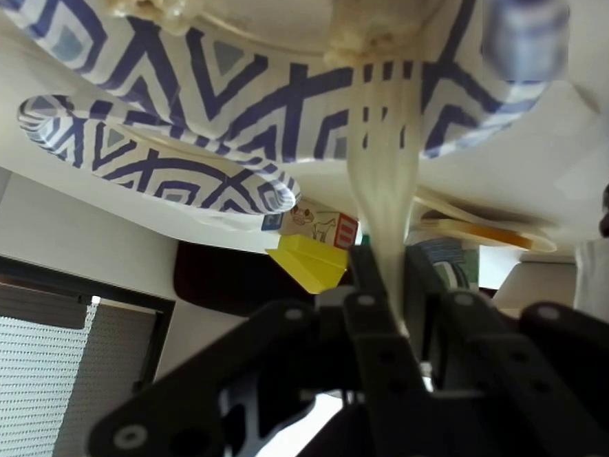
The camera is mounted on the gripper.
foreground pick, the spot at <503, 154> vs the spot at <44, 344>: the spot at <503, 154>
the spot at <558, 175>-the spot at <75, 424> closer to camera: the spot at <558, 175>
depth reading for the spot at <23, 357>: 116.2 centimeters
